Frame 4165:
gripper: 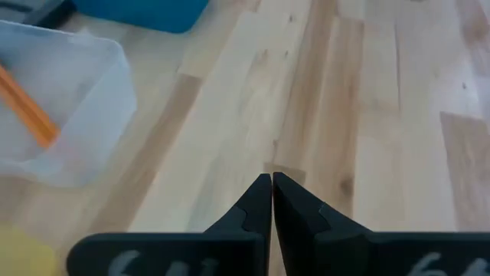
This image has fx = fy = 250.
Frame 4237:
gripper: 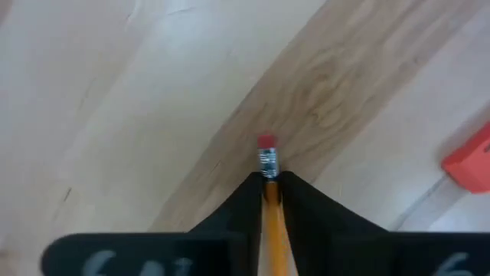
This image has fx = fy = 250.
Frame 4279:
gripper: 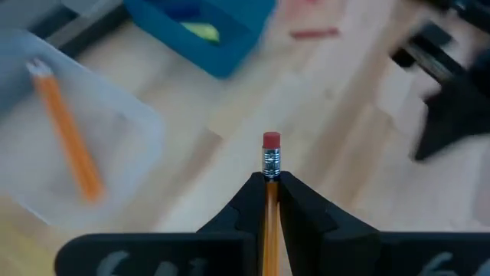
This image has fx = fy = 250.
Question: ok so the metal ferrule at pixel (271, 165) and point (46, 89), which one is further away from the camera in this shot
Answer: Point (46, 89)

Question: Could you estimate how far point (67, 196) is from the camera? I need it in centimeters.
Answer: Around 26.1 cm

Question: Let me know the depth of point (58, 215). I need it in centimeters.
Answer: Around 25.4 cm

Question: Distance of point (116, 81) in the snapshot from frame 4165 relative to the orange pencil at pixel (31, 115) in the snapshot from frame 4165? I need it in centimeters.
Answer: Around 9.4 cm

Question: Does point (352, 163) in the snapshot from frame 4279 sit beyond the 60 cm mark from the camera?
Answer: No

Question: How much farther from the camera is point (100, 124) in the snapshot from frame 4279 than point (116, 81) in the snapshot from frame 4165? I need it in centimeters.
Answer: 7.8 cm

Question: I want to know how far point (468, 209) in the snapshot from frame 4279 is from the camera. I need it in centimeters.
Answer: Around 32.5 cm

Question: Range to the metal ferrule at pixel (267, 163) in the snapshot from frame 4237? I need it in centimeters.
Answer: Around 9.9 cm

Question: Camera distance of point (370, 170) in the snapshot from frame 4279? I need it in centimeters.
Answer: Around 32.5 cm

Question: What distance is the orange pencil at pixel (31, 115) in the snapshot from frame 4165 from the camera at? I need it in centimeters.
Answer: Around 23.2 cm

